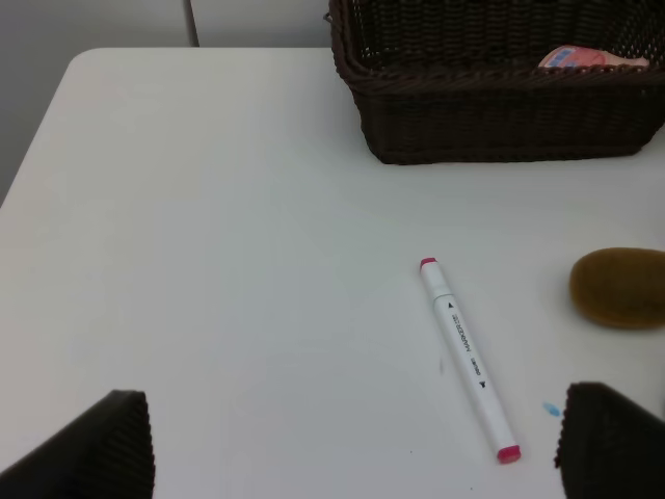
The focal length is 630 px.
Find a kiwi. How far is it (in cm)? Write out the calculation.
Position in the image: (618, 287)
Edges: (616, 247), (616, 327)
Size in pixels = 327 - 247 = 80 px
True size ≈ 5.8 cm
Distance = focal length · true size / size in pixels = 630 · 5.8 / 80 = 45.7 cm
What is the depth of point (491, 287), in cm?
46.1
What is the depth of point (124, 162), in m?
0.558
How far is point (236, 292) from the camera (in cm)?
46.0
